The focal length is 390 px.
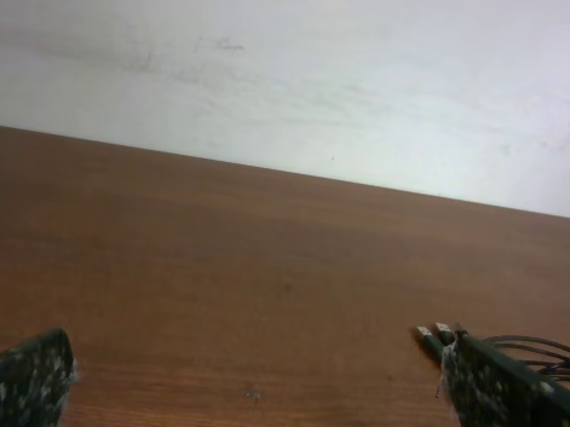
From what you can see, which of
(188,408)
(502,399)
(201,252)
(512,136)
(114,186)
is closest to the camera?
(502,399)

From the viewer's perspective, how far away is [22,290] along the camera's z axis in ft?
1.03

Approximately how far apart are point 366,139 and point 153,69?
333 mm

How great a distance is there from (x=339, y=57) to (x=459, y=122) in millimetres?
214

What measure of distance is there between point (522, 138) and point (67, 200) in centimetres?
65.7

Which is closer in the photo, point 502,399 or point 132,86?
point 502,399

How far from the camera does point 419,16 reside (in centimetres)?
53.4

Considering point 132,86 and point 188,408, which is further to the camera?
point 132,86

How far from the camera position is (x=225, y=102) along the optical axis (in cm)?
57.8

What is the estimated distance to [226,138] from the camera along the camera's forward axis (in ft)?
1.99

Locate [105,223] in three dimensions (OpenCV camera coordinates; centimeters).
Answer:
(-19.4, 1.0, 41.5)

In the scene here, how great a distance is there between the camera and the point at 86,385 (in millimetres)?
256

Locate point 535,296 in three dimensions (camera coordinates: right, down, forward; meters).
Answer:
(0.288, 0.096, 0.461)

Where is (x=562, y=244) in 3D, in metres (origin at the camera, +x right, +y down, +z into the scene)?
(0.415, 0.047, 0.601)

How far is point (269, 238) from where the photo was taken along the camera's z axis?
0.45 meters

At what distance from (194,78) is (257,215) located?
228mm

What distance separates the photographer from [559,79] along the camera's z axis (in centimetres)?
58.4

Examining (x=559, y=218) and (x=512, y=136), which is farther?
(x=559, y=218)

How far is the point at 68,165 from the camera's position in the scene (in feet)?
1.67

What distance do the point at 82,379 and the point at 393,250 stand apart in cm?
36.1

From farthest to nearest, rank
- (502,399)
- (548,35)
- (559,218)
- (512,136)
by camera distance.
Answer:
(559,218) > (512,136) > (548,35) > (502,399)

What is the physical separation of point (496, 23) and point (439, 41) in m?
0.08

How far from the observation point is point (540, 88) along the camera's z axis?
1.935 ft
